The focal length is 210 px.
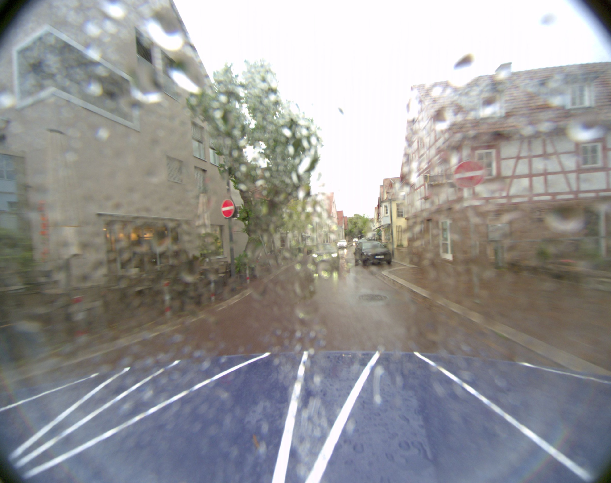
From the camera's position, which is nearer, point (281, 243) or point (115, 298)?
point (115, 298)

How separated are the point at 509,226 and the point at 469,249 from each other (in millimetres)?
1858

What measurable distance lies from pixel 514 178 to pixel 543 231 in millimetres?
2488

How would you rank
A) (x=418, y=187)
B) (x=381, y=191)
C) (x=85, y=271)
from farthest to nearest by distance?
(x=381, y=191), (x=418, y=187), (x=85, y=271)

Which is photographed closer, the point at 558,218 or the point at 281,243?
the point at 558,218

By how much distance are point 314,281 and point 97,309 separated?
678cm

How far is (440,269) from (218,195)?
14660 mm

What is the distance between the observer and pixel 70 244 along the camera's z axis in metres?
5.13

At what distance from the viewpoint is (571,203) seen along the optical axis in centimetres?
881

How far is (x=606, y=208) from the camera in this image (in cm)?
865

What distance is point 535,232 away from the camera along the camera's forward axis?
898cm

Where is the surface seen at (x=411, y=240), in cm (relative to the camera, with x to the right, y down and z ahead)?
(810, -23, 1652)

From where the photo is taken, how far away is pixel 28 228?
841 centimetres

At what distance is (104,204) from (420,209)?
17.0m

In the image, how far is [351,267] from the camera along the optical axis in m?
13.5

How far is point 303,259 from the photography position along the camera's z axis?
20314mm

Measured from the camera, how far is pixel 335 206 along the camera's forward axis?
6215cm

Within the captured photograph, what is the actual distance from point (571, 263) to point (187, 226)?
17.1m

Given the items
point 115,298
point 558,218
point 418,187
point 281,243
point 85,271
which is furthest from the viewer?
point 281,243

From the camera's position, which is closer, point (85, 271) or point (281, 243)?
point (85, 271)

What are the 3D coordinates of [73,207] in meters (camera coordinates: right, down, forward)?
(-5.77, -0.90, 5.32)

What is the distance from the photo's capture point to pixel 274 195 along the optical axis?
13.3m

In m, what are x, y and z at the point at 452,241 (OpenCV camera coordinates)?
(7.27, -0.10, 10.72)
